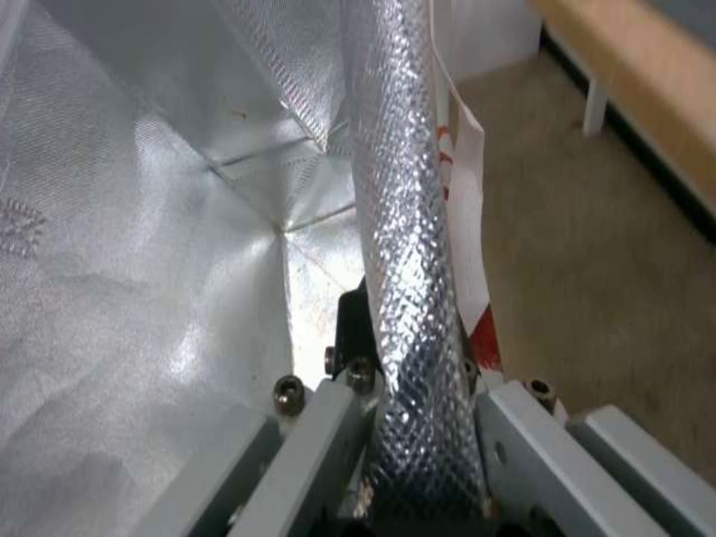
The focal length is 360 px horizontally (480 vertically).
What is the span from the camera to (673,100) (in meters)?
0.174

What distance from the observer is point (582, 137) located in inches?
45.12

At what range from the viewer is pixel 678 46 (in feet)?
0.631

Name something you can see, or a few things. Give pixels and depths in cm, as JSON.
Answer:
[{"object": "floor", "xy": [597, 247], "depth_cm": 95.5}]

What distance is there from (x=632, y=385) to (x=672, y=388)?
0.072 metres

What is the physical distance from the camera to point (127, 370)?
202mm

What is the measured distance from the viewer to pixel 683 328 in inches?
31.70

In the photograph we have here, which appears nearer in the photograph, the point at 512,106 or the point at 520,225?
the point at 520,225

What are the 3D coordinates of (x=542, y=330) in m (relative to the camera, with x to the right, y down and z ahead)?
(0.448, 0.109, 0.884)

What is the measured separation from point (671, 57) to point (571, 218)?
0.936 m

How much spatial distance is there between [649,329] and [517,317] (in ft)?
0.919

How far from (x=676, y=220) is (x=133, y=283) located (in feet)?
3.941

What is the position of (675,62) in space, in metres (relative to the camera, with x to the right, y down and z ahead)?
(0.164, -0.082, 0.187)

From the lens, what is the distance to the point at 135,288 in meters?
0.217

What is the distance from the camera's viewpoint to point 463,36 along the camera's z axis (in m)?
1.397

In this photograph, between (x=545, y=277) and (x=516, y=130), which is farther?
(x=516, y=130)

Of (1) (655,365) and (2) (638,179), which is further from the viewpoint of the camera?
(2) (638,179)

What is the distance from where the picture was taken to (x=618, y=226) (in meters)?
0.967
